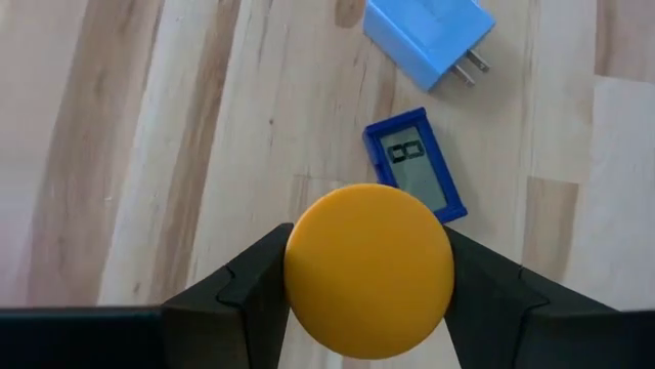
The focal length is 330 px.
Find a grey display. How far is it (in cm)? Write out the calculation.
Position in the image: (416, 163)
Opposite edges: (396, 179), (430, 165)
Apparent size = sqrt((430 - 396)**2 + (179 - 165)**2) = 37 px
Real size ~ 2.0 cm
Depth = focal length * real size / apparent size = 330 * 2.0 / 37 = 17.8 cm
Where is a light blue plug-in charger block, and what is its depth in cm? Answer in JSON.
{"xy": [430, 37], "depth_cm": 17.2}
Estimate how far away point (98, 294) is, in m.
0.173
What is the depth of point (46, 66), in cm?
18.8
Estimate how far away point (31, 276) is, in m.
0.173
